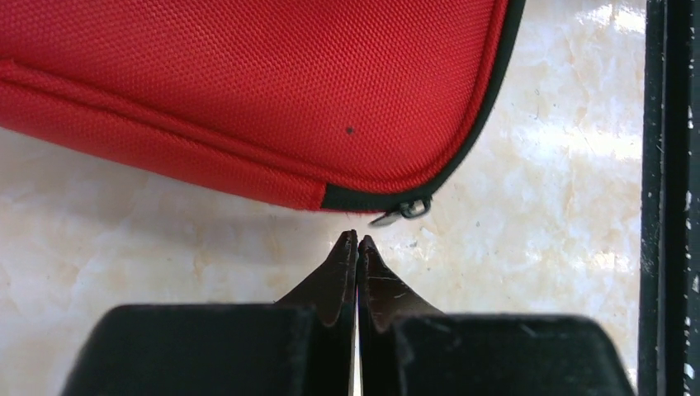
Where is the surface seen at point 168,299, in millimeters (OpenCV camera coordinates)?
(-100, 54, 189)

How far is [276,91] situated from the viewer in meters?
0.115

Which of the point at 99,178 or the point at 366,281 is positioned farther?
the point at 99,178

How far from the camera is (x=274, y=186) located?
0.119 meters

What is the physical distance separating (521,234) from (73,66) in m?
0.244

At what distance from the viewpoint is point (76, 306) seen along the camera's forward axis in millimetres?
179

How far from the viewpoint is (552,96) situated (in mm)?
249

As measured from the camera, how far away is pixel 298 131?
0.117m

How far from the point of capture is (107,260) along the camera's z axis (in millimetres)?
184

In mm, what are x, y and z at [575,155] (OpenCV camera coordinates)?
(156, -30, 250)

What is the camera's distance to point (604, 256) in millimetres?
252

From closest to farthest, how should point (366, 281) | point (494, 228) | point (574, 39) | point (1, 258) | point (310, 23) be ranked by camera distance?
point (366, 281) < point (310, 23) < point (1, 258) < point (494, 228) < point (574, 39)

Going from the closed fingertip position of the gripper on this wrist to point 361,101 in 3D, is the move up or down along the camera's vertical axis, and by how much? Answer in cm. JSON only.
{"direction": "up", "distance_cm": 5.2}

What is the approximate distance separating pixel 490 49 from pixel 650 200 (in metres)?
0.227

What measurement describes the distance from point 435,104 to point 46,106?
0.402 ft

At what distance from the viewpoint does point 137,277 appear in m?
0.186

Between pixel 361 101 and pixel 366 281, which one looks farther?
pixel 361 101

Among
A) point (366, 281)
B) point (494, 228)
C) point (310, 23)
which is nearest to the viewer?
point (366, 281)

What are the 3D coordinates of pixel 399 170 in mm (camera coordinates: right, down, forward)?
(15, -10, 123)

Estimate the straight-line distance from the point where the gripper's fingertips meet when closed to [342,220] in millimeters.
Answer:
63

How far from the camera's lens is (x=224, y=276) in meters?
0.196

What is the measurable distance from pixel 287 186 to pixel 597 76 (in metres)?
0.258

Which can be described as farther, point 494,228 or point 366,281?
point 494,228

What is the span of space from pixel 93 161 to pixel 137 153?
0.313 ft

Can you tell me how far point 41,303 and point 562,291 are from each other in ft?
1.005

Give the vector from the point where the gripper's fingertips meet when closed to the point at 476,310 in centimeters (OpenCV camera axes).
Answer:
(7.7, 5.3, 7.9)

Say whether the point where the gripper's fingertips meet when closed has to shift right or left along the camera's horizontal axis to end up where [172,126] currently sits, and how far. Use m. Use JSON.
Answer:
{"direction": "left", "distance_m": 0.058}
